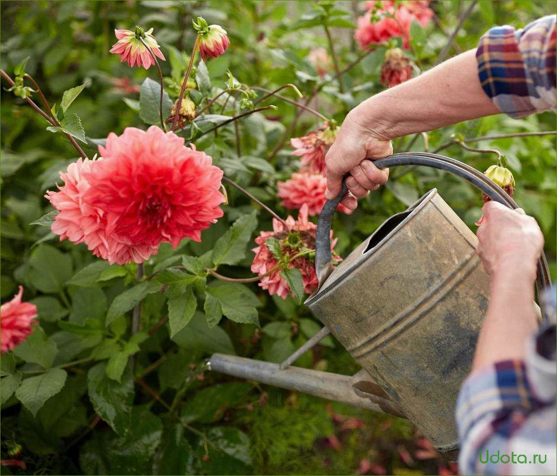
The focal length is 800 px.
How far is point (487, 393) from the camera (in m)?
0.784
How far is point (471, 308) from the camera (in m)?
0.998
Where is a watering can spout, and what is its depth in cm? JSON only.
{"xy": [309, 382], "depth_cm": 117.9}
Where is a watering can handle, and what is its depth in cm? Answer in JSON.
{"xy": [427, 162], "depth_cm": 97.6}
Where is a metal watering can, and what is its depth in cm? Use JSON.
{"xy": [399, 311], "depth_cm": 99.7}
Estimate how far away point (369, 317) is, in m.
1.012
